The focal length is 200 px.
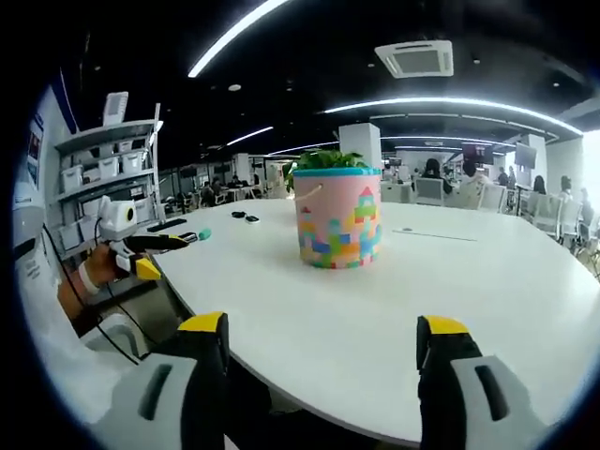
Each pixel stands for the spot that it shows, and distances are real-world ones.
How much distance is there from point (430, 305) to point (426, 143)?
21.140 feet

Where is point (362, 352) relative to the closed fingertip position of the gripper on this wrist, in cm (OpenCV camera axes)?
(4.0, 8.3, 5.7)

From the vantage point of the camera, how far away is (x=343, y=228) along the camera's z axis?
0.373 meters

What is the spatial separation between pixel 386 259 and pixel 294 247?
242 mm

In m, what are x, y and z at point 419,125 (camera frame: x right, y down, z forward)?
(3.231, -3.247, 4.915)

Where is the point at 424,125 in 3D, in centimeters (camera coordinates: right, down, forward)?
(336.6, -323.6, 483.8)

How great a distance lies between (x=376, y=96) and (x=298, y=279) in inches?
164.31

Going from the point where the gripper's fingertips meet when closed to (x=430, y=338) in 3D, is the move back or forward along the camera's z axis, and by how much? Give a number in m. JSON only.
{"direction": "back", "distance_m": 0.052}

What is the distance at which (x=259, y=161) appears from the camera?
5984 millimetres

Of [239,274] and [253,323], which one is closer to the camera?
[253,323]

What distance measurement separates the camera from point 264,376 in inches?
6.20

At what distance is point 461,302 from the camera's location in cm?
23.0

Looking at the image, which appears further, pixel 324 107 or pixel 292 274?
pixel 324 107

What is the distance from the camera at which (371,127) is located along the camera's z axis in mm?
5316

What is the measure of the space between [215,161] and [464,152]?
22.470 feet

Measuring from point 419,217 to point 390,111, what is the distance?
487.2 centimetres

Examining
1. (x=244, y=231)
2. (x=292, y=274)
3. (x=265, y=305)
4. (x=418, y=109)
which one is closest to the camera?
(x=265, y=305)

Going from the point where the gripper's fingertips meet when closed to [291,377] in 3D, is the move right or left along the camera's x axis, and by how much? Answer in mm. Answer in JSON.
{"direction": "left", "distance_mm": 37}

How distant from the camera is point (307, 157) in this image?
769mm

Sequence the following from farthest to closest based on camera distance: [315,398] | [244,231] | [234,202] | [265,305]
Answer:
[234,202]
[244,231]
[265,305]
[315,398]

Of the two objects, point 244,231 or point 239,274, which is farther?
point 244,231

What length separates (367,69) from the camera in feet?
7.429

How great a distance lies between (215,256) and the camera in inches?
19.32

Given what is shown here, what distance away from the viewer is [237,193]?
20.347ft

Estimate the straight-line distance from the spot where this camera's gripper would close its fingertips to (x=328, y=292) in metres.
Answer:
0.191

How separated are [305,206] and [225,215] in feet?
2.925

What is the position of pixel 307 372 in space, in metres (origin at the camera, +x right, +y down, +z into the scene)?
(-0.008, 0.148, 0.164)
